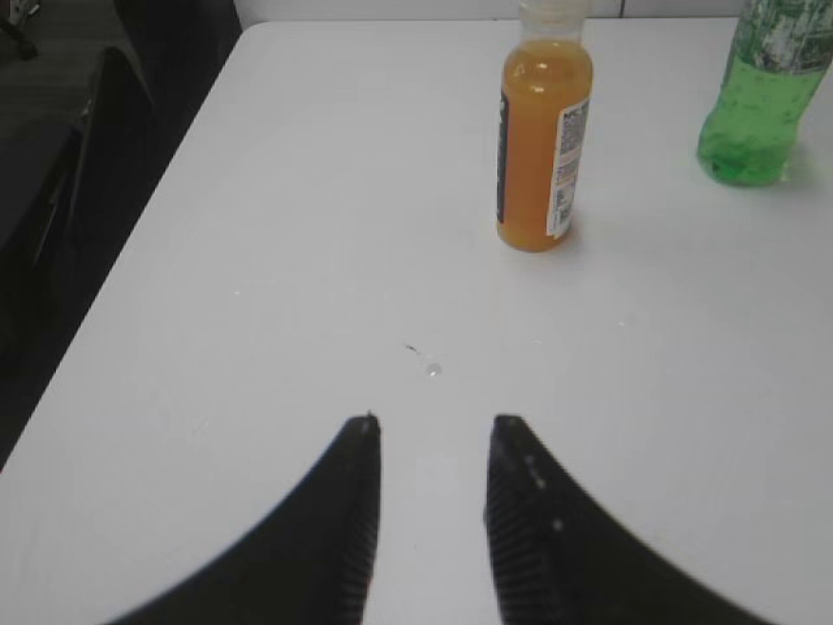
The TCP must translate sideways to align with the green bottle at 782,46, by eight inches to the right.
The approach depth from the fingertips to the green bottle at 782,46 is about twelve inches.
To bring the tool in line with the orange juice bottle at 548,72, nudge it right.
To be aimed dead at the green bottle at 782,46, I should move in my camera view up.
